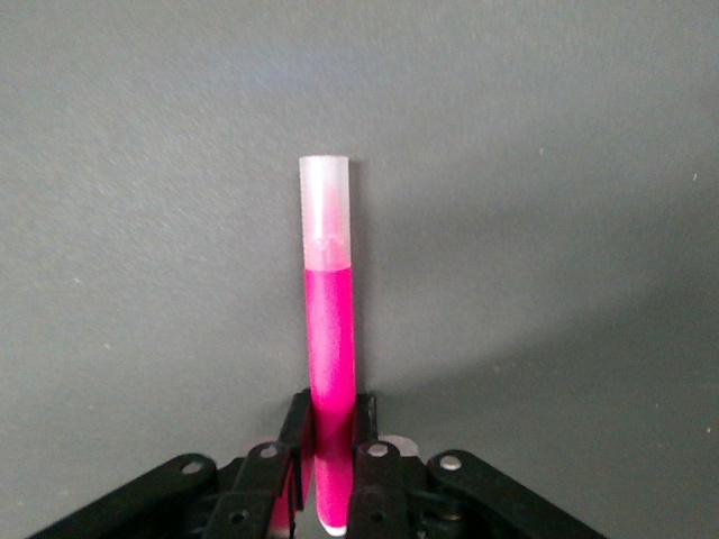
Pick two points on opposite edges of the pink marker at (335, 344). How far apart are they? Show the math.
Actual span ~ 1.6 cm
Edges: (307, 346), (354, 344)
Span in pixels = sqrt((354 - 307)**2 + (346 - 344)**2) = 47 px
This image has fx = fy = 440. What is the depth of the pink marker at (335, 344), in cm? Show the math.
Distance from the camera = focal length * actual span / span in pixels = 440 * 1.6 / 47 = 15.0 cm
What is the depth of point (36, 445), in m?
0.170
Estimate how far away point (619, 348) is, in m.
0.157
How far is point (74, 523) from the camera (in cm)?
9.1
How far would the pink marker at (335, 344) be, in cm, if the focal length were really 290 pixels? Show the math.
Distance from the camera = focal length * actual span / span in pixels = 290 * 1.6 / 47 = 9.9 cm
